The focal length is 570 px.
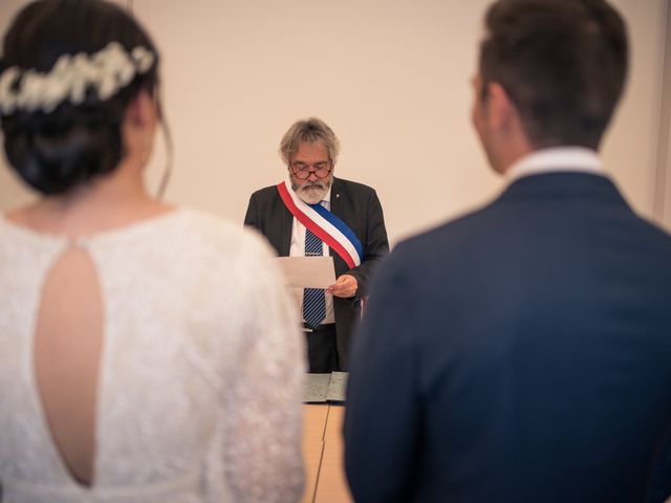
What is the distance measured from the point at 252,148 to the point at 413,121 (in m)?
1.00

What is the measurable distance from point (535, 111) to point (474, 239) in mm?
180

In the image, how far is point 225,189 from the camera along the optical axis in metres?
3.56

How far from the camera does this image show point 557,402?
2.36 ft

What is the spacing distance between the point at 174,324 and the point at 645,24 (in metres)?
3.63

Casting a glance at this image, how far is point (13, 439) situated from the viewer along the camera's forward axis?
73 cm

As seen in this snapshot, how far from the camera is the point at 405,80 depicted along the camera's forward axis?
344 cm

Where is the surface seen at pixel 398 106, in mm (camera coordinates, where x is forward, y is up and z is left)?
(3455, 874, -382)

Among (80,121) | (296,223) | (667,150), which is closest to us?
(80,121)

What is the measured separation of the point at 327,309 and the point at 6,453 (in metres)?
1.78

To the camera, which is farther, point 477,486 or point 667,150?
point 667,150

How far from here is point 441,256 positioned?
2.38 feet

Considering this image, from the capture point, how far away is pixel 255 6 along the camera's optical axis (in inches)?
134

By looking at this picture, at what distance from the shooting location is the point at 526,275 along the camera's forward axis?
2.27 feet

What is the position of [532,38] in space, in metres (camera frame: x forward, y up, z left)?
(0.71, 0.26, -0.24)

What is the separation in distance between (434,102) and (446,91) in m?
0.09

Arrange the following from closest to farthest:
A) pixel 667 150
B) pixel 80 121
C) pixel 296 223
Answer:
pixel 80 121, pixel 296 223, pixel 667 150

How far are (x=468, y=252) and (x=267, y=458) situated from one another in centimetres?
39

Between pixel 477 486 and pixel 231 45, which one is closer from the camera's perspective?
pixel 477 486

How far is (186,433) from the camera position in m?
0.73

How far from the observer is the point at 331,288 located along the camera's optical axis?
2.32 meters

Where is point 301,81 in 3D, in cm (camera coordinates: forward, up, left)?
(346, 103, 21)
